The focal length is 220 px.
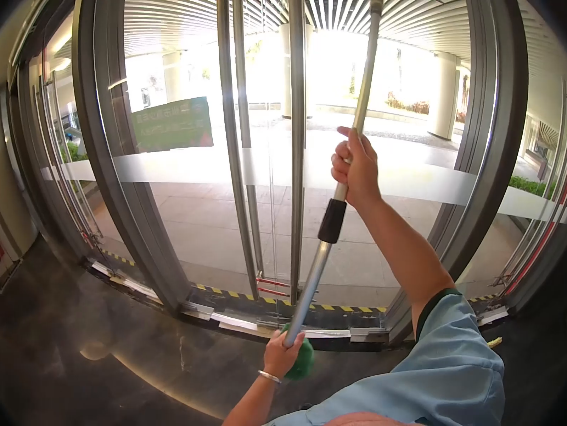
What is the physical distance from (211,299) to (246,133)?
1476 millimetres

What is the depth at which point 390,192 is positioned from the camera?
72.2 centimetres

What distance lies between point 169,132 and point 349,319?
1.710 meters

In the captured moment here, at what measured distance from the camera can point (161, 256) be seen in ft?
4.306

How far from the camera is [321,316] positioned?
154.6 cm

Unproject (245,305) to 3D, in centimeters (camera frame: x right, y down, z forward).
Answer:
(-30.5, 75.3, 163.9)

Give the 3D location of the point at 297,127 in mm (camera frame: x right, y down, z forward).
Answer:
(40, -244, 588)

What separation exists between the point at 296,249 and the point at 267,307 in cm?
103.9

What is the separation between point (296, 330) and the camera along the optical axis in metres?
0.417

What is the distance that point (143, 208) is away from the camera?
1.104 meters

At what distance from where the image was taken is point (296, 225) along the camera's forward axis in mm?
788

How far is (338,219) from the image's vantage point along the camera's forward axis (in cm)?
36.4

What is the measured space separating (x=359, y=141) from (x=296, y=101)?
308mm

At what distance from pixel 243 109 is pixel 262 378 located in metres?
0.802

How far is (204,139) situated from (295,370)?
0.780 metres

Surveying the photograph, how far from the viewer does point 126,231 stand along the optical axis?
1007 mm

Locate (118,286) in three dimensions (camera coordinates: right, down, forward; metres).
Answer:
(-1.779, 0.793, 1.749)

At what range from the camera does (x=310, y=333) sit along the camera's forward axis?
141.4 centimetres
